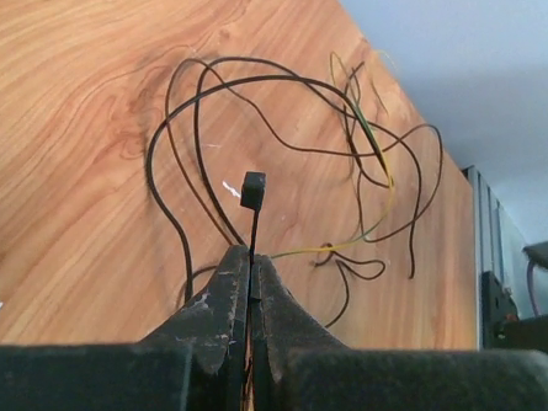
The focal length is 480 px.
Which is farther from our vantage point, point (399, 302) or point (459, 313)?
point (459, 313)

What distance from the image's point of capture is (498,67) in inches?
24.66

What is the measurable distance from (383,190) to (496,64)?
301mm

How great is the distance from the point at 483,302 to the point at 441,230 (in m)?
0.10

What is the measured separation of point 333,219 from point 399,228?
4.35 inches

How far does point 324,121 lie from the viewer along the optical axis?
0.42 metres

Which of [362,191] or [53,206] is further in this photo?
[362,191]

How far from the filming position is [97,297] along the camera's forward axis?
200mm

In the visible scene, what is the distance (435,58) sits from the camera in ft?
2.10

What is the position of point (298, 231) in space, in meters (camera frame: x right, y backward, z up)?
(0.016, -0.327, -0.018)

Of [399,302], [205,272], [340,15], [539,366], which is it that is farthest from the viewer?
[340,15]

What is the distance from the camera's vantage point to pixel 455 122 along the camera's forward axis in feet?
2.29

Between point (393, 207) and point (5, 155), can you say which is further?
point (393, 207)

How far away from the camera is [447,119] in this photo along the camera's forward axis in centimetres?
69.8

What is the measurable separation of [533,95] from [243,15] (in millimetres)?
443

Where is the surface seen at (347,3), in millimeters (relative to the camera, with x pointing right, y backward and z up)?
(95, -625, 263)

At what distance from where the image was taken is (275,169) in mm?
336

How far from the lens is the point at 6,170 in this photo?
0.19 meters

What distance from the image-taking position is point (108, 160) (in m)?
0.23

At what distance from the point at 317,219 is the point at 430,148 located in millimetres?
314

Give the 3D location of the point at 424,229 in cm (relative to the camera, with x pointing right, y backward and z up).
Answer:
(15.0, -49.1, -2.4)

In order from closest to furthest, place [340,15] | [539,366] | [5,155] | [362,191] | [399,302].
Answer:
[539,366] → [5,155] → [399,302] → [362,191] → [340,15]

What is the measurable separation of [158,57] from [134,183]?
94mm
